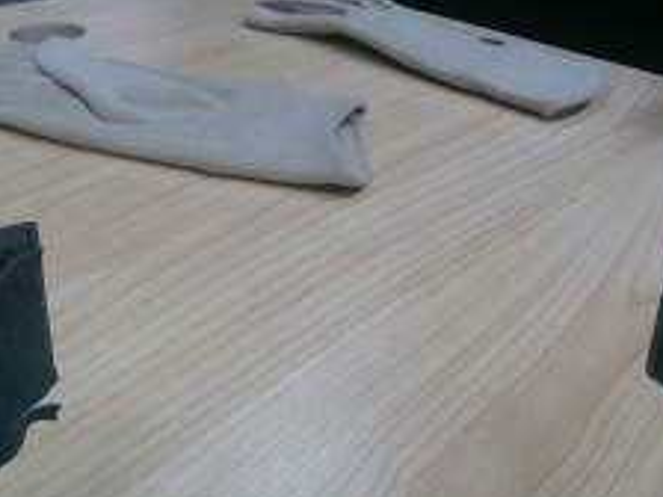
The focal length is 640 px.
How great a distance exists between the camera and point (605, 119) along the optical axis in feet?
1.13

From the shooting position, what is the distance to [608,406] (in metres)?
0.18

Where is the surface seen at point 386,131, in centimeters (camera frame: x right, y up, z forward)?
(2.7, 5.8, 31.8)

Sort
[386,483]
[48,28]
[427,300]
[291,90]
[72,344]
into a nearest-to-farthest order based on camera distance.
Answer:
[386,483]
[72,344]
[427,300]
[291,90]
[48,28]

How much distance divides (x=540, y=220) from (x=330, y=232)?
85 mm

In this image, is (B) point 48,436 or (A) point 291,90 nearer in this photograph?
(B) point 48,436

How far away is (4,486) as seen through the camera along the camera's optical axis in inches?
5.64

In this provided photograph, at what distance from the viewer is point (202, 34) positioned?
0.43m

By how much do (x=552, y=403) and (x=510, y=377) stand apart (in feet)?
0.04

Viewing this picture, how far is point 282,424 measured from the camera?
0.544 ft

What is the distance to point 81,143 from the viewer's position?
28.5 cm

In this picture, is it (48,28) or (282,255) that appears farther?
(48,28)

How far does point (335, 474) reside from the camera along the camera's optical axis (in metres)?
0.15

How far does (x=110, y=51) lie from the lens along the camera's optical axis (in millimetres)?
394

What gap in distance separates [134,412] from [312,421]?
0.05m

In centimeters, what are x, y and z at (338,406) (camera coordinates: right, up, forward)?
(0.2, -4.2, 17.2)

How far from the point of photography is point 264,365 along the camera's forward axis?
0.598ft

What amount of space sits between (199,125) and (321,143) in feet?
0.20

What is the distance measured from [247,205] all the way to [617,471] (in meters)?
0.15

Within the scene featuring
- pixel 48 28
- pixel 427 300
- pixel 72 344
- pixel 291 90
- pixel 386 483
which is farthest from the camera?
pixel 48 28

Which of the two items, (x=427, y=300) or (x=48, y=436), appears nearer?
(x=48, y=436)

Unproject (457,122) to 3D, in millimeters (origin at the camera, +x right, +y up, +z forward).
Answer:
(64, 64, 332)

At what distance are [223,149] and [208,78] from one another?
5.7 cm
